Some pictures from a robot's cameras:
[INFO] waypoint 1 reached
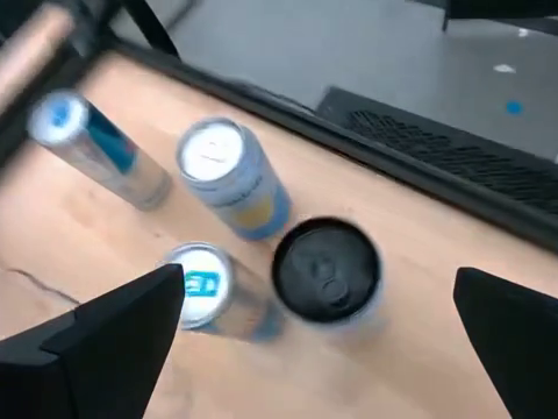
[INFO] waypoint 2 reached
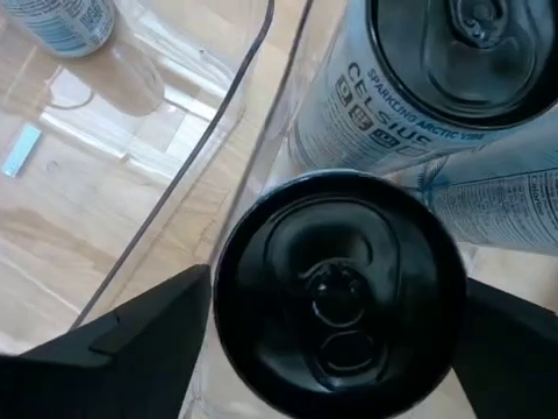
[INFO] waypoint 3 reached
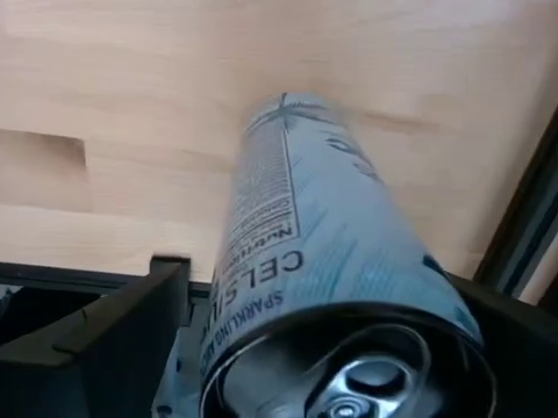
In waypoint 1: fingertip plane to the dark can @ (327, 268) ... 6.8 cm
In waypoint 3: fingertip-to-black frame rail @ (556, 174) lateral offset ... 15.4 cm right
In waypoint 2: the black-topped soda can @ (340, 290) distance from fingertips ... 2.1 cm
